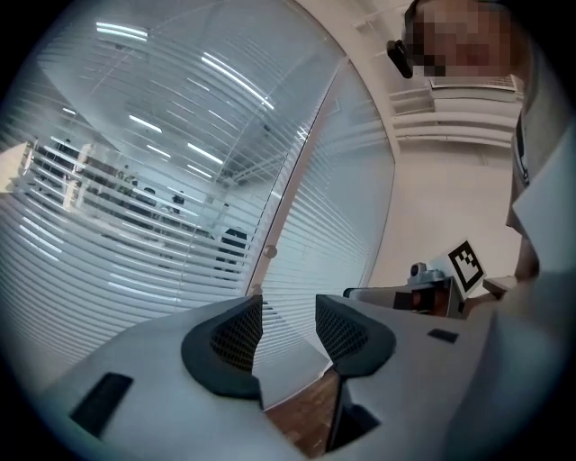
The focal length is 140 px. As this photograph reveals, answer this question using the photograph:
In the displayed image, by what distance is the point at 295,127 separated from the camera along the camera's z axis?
1.073 ft

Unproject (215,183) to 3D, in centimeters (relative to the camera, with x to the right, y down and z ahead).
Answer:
(-14.1, -9.2, 23.8)

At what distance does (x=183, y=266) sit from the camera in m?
0.219

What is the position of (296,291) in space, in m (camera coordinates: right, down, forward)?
(0.029, 0.218, 0.461)

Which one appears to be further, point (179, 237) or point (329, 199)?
point (329, 199)

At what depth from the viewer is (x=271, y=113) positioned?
27.7cm

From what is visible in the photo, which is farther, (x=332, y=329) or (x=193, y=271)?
(x=193, y=271)

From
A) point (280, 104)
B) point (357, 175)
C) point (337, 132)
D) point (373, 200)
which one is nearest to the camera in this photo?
point (280, 104)

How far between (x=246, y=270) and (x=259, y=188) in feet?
0.640

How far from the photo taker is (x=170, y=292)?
204 millimetres

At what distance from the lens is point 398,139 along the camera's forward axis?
116.0 centimetres

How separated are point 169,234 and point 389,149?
63.55 inches

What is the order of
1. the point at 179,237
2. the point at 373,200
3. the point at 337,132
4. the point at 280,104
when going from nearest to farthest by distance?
the point at 179,237
the point at 280,104
the point at 337,132
the point at 373,200

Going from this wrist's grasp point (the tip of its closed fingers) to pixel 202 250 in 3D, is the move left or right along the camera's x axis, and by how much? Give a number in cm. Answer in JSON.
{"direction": "left", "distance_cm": 17.6}

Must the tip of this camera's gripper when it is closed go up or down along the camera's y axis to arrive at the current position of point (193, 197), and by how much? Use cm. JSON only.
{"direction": "up", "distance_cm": 11.3}

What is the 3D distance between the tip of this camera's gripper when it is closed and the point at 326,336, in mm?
42

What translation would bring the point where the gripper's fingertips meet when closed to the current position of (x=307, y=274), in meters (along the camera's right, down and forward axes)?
(0.062, 0.107, 0.372)

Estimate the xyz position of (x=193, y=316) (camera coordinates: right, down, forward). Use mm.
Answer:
(-47, 43, 53)

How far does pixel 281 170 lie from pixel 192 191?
0.210 m

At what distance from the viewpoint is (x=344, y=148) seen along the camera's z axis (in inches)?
19.96

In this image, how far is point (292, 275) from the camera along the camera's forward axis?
43.4cm

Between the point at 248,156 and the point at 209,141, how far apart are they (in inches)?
3.42

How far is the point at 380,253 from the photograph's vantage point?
45.81 inches

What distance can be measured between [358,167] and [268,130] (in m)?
0.534

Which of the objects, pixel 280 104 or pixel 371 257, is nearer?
pixel 280 104

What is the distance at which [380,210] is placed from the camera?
97.2 cm

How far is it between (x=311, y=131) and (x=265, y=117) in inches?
6.15
